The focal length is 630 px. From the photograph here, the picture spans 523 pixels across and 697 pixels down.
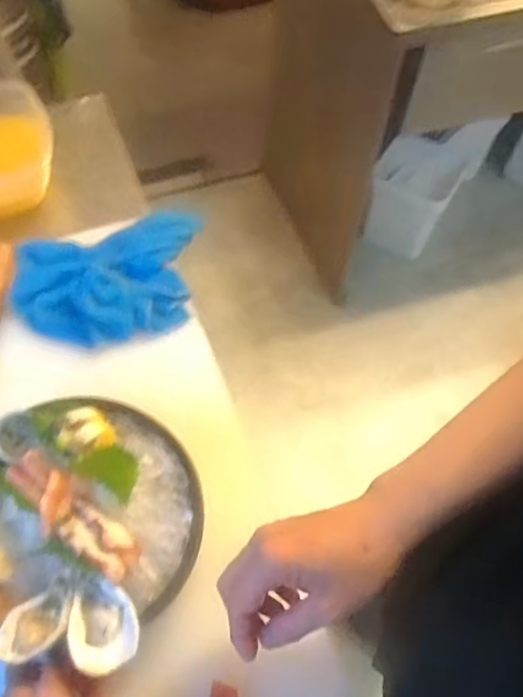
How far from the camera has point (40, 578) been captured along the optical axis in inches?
18.66

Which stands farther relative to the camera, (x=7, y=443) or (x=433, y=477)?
(x=7, y=443)

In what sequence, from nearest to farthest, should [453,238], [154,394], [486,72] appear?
[486,72], [154,394], [453,238]

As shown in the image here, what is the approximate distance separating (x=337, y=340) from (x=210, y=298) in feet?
1.261

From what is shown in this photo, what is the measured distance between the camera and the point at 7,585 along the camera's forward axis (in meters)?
0.465

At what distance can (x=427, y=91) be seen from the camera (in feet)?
4.817

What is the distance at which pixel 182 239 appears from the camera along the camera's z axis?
0.772 m

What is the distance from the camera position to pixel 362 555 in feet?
1.370

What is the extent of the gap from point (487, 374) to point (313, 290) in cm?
56.5

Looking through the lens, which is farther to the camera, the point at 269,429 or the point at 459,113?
the point at 269,429

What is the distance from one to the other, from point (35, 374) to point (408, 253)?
112.8 centimetres

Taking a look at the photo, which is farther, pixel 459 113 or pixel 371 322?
pixel 371 322

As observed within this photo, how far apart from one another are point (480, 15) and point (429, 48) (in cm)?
9.7

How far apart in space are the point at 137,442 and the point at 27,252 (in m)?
0.338

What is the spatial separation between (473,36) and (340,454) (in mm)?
1016

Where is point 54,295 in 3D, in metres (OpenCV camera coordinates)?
(-0.240, -0.060, 0.721)

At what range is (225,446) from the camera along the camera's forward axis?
1725 millimetres

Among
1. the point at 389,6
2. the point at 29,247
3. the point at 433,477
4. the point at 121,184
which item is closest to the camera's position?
the point at 433,477

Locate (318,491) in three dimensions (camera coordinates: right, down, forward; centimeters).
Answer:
(16.1, 40.7, 174.8)

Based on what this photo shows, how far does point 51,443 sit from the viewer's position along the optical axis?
50.8 centimetres

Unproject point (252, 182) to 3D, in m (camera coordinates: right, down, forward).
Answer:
(-0.036, -0.540, 2.158)

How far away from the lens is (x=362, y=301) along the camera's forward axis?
1976 mm

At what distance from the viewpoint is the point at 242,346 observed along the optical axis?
5.841 ft
